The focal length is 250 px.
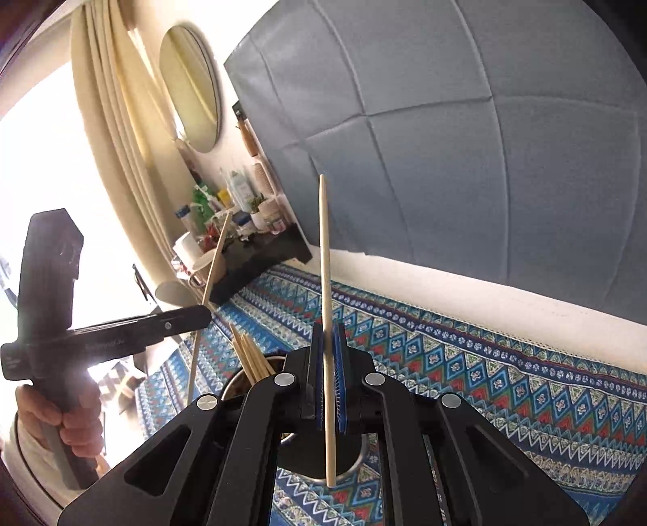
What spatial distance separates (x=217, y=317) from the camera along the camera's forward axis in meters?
0.633

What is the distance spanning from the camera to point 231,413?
0.068 metres

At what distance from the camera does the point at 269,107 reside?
0.494m

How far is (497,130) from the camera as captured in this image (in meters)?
0.218

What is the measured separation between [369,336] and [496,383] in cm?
22.4

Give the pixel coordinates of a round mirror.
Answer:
(192, 85)

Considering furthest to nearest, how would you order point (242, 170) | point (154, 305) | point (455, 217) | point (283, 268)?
point (154, 305) → point (242, 170) → point (283, 268) → point (455, 217)

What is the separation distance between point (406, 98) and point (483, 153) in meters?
0.134

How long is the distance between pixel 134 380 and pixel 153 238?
1251 millimetres

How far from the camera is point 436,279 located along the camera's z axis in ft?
1.516

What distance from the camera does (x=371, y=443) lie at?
0.860ft

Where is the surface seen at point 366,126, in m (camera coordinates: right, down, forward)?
(0.074, -0.238, 0.364)

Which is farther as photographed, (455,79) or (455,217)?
(455,217)

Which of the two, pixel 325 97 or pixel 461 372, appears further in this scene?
pixel 325 97

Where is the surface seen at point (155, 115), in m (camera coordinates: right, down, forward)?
(-0.826, -0.760, 0.850)

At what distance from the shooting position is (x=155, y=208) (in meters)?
0.909

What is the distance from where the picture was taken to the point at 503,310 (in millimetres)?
337

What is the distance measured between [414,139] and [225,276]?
1.904 ft
